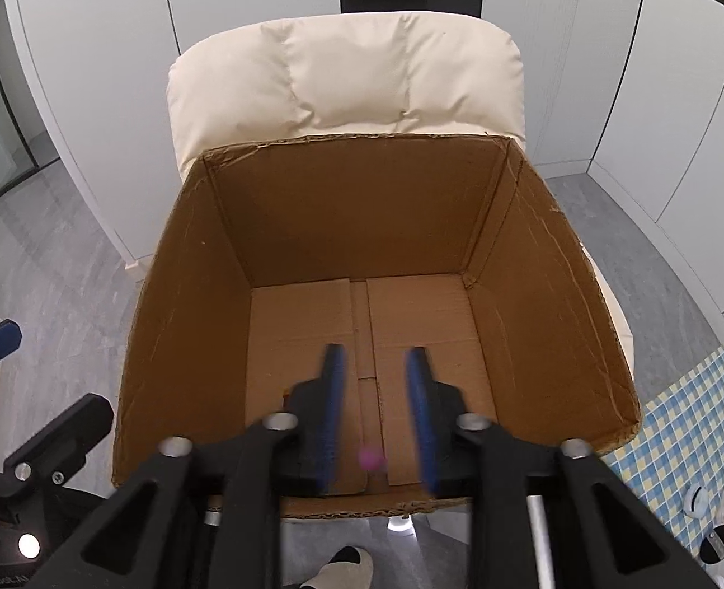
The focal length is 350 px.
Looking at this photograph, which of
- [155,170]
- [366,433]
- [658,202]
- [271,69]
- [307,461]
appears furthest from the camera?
[658,202]

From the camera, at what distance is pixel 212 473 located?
0.067m

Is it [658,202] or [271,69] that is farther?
[658,202]

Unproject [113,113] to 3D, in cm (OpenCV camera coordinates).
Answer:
(-60.2, -41.5, 57.7)

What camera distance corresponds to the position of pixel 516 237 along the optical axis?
1.011 feet

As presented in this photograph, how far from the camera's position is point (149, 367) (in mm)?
186

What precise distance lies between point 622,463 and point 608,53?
130.1 centimetres

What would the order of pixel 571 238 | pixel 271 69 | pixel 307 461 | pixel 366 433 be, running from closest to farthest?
pixel 307 461 → pixel 571 238 → pixel 366 433 → pixel 271 69

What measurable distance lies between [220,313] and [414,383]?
0.277 metres

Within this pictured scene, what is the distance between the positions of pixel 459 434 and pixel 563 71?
1244 mm

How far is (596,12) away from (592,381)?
120.6 centimetres

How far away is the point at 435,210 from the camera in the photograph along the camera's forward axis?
1.151 ft

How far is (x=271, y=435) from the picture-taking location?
0.074 metres

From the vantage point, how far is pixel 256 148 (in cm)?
27.2

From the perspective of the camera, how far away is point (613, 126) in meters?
1.016

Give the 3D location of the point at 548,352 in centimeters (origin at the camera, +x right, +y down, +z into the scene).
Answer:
(15.7, 5.2, 25.9)

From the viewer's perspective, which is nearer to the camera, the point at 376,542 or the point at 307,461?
the point at 307,461

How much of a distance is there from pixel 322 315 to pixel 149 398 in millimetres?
257

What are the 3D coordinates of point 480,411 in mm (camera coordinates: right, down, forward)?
(131, 133, 355)

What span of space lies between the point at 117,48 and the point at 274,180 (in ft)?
2.092

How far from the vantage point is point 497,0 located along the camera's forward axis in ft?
1.959

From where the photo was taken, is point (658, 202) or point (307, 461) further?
point (658, 202)

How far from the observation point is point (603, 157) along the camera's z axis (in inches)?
44.88
